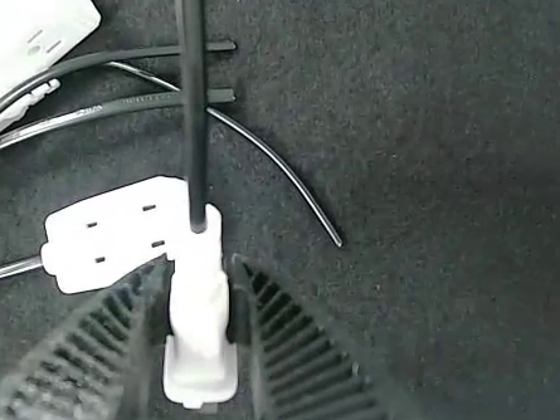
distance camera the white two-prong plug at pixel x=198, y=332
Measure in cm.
11.8 cm
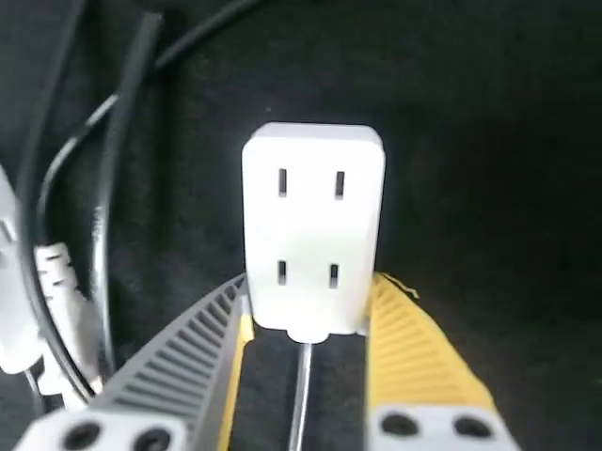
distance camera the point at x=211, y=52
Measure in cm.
9.6 cm
